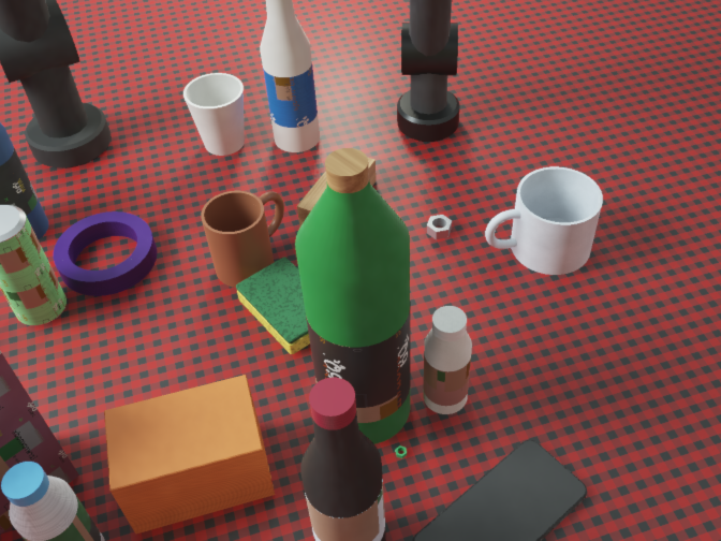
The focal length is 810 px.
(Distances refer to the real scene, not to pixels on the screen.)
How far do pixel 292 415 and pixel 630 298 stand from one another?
0.383 m

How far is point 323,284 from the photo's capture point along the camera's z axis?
604 millimetres

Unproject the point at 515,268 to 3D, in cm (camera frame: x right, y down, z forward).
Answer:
(17.4, -0.2, 90.6)

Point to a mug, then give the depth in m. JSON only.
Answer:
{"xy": [555, 204], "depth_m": 0.937}

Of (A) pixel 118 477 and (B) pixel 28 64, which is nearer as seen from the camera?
(A) pixel 118 477

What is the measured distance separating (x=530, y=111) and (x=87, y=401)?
2.197ft

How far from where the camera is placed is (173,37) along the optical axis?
1.253m

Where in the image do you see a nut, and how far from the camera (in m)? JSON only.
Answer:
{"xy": [439, 222], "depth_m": 0.952}

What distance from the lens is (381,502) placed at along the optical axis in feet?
2.048

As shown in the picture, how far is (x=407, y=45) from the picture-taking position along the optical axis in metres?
0.971

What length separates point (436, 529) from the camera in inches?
27.53

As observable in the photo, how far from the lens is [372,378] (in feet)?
2.253

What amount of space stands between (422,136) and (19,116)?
1.815 ft

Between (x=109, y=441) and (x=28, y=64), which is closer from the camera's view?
(x=109, y=441)

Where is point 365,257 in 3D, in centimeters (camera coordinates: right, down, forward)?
(0.4, -1.0, 58.8)

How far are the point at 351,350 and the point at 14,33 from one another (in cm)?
56.7

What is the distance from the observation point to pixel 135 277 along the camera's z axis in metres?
0.911

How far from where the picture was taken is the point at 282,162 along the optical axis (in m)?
1.045
